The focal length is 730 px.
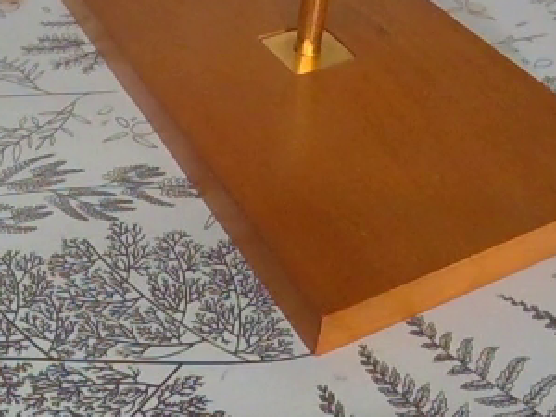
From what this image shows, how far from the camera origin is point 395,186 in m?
0.223

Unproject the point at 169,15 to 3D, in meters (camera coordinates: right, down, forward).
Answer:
(-0.042, -0.073, 0.284)

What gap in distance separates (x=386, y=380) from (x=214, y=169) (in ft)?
0.269

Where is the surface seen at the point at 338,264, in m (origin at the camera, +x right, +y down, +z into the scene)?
(0.016, 0.015, 0.200)

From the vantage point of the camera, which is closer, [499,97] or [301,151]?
[301,151]

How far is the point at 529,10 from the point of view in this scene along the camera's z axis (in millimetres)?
335

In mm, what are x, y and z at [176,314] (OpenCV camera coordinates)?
(-29, 30, 202)

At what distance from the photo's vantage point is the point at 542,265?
228mm

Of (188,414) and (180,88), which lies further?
(180,88)

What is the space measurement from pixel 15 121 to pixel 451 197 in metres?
0.152

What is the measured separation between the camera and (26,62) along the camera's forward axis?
0.929 ft

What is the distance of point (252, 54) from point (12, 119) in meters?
0.090

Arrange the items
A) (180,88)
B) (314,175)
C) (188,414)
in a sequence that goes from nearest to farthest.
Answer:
(188,414), (314,175), (180,88)

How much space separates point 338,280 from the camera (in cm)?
19.6

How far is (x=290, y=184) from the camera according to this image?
22.1 cm

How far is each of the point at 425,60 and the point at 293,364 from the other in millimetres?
129

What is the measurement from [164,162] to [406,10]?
114 millimetres

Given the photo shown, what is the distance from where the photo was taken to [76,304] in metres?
0.201

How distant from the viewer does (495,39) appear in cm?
31.6

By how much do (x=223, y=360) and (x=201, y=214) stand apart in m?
0.056

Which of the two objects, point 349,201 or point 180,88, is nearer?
point 349,201

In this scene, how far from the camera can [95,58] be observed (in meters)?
0.288

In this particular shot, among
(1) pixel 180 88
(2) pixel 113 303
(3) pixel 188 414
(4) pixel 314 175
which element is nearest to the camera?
(3) pixel 188 414
